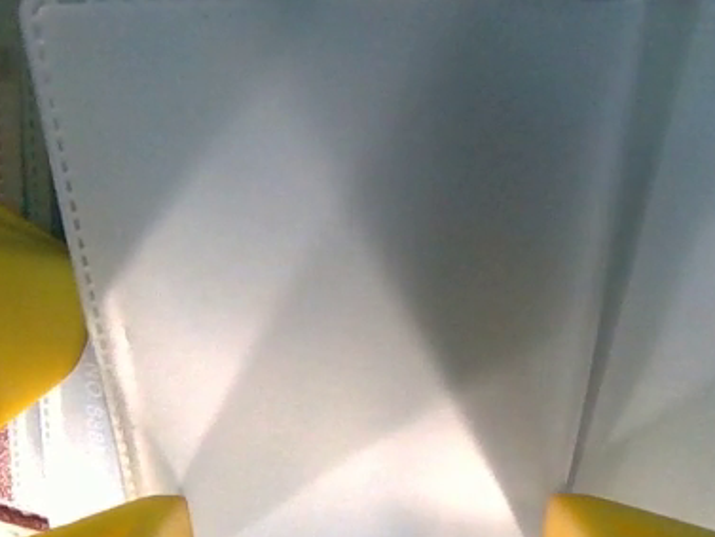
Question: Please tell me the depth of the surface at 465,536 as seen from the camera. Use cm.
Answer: ~10.5 cm

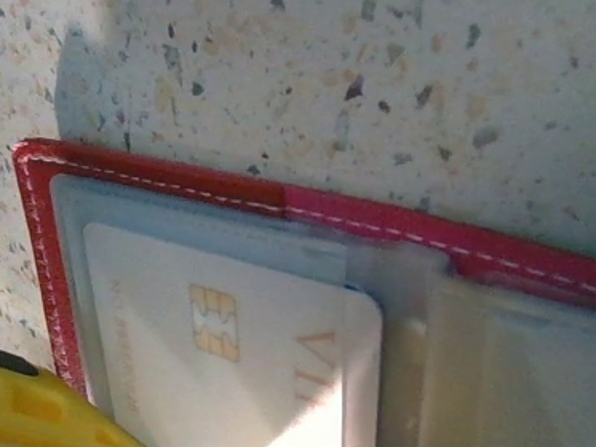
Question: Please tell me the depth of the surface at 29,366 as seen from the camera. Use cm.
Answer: ~12.1 cm

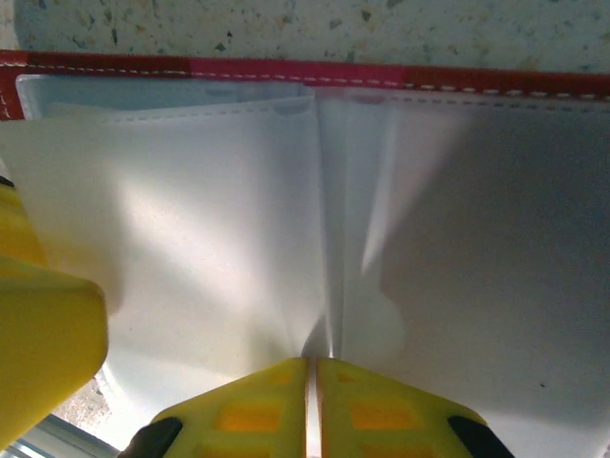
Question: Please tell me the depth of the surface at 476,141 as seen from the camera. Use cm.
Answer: ~6.0 cm

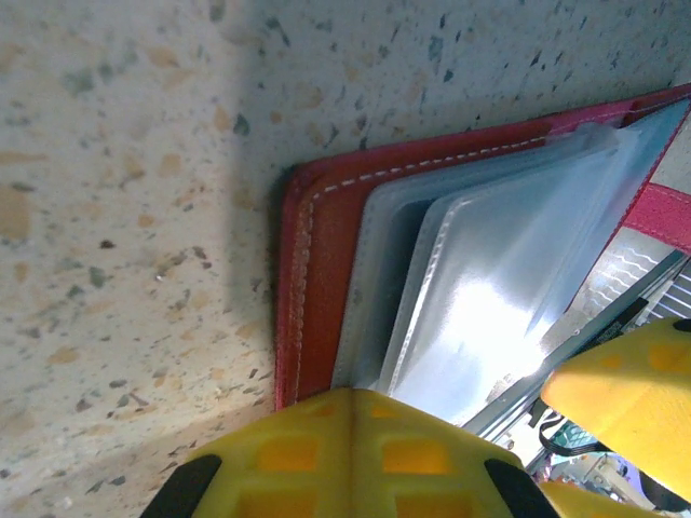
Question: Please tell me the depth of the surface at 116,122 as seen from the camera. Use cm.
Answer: ~4.1 cm

